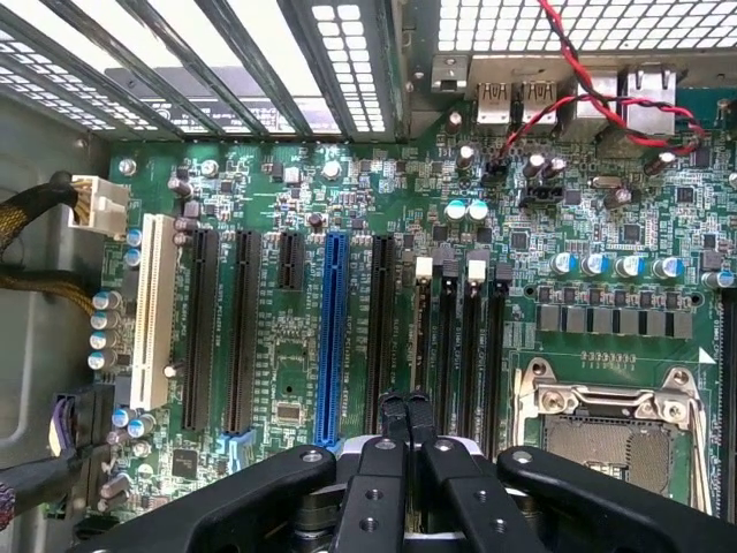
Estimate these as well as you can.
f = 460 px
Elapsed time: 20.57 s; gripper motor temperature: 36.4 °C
Please report the distance between the lens and the open processor socket located at <609, 445>. Round it.

About 0.18 metres

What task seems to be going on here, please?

Computer hardware assembly or servicing

Which lies at a shorter distance from the camera: the surface at <99, 531> or the surface at <82, 39>?

The surface at <82, 39>

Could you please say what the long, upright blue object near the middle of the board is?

An expansion card slot

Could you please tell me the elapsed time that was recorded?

The recorded elapsed time is 20.57 s.

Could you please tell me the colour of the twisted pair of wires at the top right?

The twisted wires are red and black.

